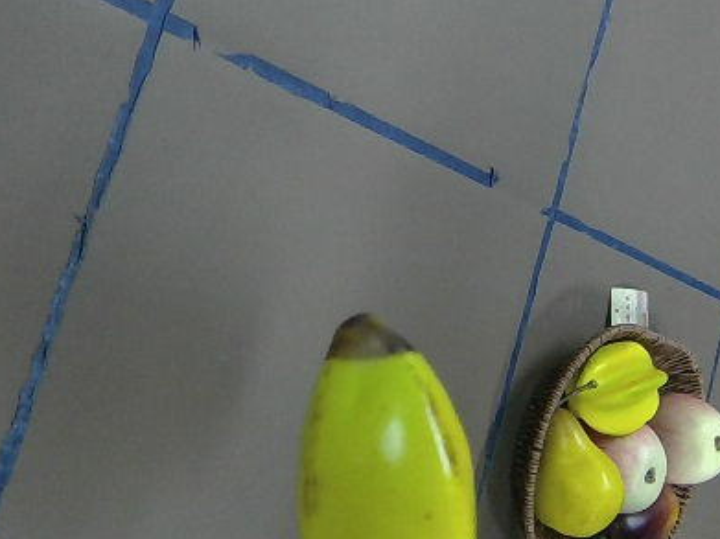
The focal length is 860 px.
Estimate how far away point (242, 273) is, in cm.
49.2
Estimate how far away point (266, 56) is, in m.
0.487
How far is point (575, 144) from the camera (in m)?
0.724
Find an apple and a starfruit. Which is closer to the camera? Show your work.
Apple: pixel (687, 425), depth ≈ 79.6 cm
Starfruit: pixel (614, 400), depth ≈ 69.3 cm
Depths: 69.3 < 79.6
Closer to the camera: starfruit
